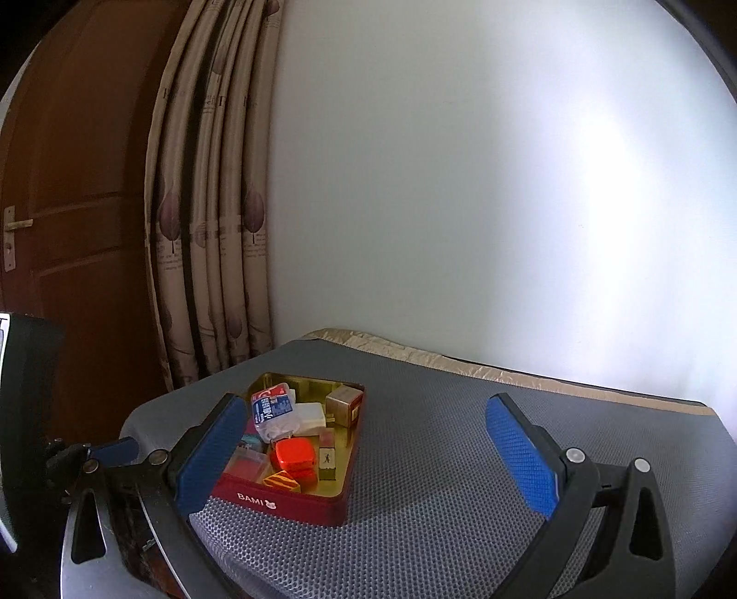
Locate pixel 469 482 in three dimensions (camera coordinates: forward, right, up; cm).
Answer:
(31.6, 14.0, -23.4)

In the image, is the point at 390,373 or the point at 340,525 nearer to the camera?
the point at 340,525

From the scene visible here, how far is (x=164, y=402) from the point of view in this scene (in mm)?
393

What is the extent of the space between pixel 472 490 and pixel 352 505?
0.158 metres

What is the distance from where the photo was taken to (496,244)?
0.565 meters

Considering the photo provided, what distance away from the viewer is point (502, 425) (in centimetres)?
9.1

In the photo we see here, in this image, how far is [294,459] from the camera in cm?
29.0

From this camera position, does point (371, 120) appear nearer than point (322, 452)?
No

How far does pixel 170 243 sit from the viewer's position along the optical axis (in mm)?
627

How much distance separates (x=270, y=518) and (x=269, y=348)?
31.58 inches

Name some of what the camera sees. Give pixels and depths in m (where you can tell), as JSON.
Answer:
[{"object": "counter", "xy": [460, 460], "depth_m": 0.358}, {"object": "brass lever handle", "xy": [16, 225]}]

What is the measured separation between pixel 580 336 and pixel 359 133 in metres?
0.742

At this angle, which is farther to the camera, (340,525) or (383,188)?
(383,188)

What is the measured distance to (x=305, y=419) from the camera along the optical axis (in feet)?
1.231

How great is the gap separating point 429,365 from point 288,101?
0.909 m

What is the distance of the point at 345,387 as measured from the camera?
0.440 meters

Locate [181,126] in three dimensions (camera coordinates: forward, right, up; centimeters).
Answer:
(53.8, -51.4, 50.9)

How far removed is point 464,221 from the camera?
587mm
